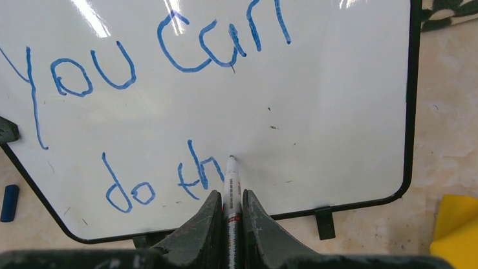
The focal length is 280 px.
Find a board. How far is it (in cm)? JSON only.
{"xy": [147, 87], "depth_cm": 18.7}
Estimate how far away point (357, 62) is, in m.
0.17
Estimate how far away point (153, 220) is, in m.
0.24
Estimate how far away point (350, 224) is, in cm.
24.5
